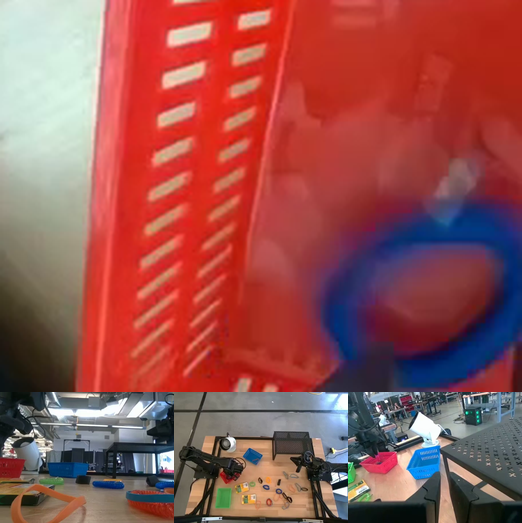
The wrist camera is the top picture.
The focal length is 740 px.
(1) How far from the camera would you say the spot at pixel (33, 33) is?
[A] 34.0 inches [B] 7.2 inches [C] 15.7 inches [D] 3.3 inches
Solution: B
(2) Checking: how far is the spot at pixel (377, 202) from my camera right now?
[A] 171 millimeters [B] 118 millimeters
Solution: A
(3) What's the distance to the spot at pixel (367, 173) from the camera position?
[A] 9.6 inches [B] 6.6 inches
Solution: B
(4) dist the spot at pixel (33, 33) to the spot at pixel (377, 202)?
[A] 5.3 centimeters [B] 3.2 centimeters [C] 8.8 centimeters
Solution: C
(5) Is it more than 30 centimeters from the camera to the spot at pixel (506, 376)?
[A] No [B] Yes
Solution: A
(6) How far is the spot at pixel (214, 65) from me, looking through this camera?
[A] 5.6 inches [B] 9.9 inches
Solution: A
